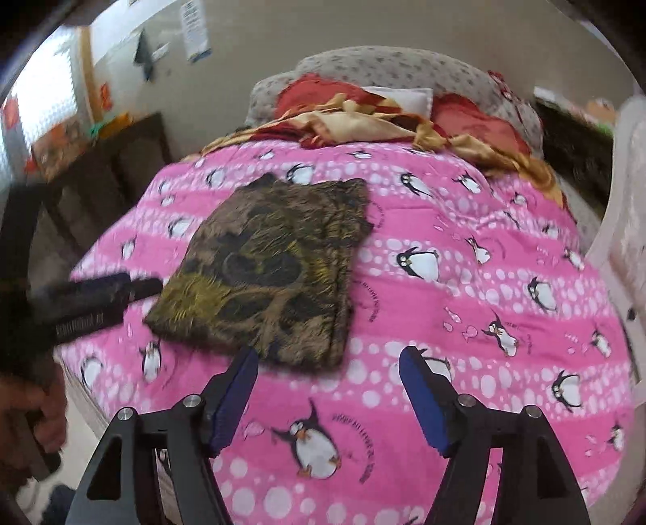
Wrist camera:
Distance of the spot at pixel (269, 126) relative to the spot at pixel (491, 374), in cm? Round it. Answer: 61
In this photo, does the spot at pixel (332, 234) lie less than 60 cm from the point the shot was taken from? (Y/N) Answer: Y
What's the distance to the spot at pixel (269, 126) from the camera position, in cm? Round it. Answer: 48
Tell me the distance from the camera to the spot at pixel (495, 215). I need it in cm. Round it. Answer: 31
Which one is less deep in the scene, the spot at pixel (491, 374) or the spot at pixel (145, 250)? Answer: spot at pixel (491, 374)
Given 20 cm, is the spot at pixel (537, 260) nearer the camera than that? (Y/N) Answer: N
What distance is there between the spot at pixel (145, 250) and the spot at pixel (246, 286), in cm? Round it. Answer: 26
